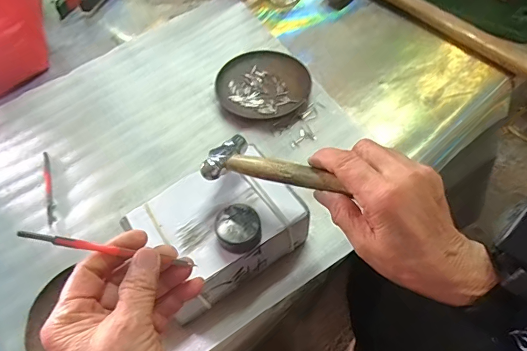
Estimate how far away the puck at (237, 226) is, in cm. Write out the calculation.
Endpoints: (237, 203), (237, 254)
Physical size ≈ 4.3 cm
Size in the image = 254 − 203 = 51 px
Focal length ≈ 420 px
Depth = focal length × physical size / size in the image = 420 × 4.3 / 51 = 35.4 cm
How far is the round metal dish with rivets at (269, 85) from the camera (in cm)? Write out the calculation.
Endpoints: (214, 85), (311, 85)
Physical size ≈ 12.1 cm
Size in the image = 311 − 214 = 97 px
Depth = focal length × physical size / size in the image = 420 × 12.1 / 97 = 52.4 cm
